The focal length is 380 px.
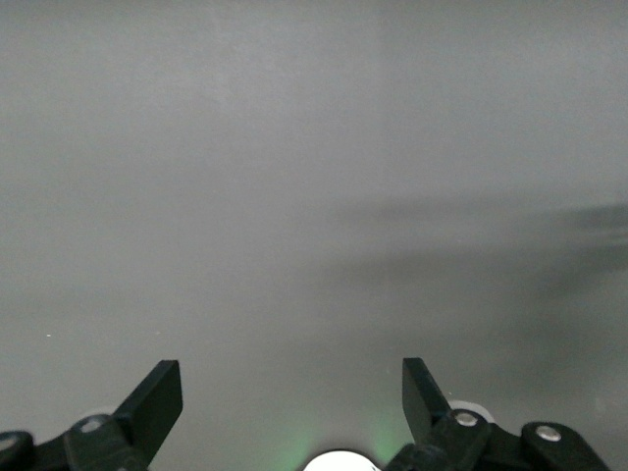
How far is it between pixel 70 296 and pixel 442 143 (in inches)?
24.44

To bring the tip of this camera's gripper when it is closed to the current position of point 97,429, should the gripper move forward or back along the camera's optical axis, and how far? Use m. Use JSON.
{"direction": "back", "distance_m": 0.061}

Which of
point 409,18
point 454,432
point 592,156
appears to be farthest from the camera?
point 592,156

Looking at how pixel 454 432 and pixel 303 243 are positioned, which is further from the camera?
pixel 303 243

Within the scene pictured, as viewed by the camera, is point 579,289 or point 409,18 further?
point 579,289

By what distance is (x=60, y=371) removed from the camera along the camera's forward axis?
65.2 cm

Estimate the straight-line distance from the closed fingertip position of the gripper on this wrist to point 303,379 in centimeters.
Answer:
51.2

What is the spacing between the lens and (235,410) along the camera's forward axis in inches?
26.32

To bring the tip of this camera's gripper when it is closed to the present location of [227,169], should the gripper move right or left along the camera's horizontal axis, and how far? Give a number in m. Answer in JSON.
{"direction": "left", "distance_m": 0.118}

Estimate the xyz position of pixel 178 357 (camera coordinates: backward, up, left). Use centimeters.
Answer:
(-63.8, -19.9, 23.4)

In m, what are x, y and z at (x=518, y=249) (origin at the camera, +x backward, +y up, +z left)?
(-0.569, -0.015, -0.303)

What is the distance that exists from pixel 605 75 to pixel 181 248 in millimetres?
637

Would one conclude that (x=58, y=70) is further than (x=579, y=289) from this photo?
No

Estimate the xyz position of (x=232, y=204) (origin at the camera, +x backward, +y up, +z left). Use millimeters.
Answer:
(-559, 52, 125)

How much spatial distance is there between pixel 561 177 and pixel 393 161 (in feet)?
0.789

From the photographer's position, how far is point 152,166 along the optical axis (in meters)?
0.545

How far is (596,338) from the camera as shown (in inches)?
24.01

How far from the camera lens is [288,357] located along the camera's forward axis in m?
0.634

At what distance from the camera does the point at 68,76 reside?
0.511 meters

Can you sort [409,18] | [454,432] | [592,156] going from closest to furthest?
1. [454,432]
2. [409,18]
3. [592,156]

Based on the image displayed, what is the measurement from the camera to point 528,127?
20.35 inches

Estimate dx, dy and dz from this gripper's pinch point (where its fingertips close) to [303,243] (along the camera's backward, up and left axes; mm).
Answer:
(-410, 56, 10)

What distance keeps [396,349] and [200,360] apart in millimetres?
329

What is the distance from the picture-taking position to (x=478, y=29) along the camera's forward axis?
1.586 ft

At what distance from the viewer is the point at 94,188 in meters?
0.557

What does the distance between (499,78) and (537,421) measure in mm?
574

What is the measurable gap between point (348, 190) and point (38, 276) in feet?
1.667
